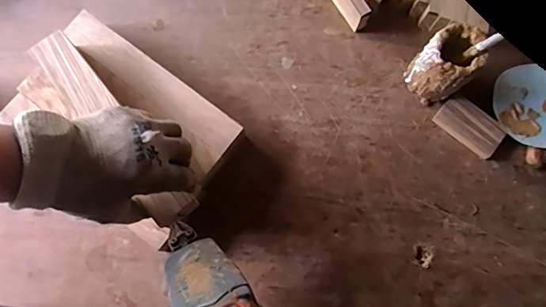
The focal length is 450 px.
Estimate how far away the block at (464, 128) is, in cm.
56.6
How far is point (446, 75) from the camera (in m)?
0.514
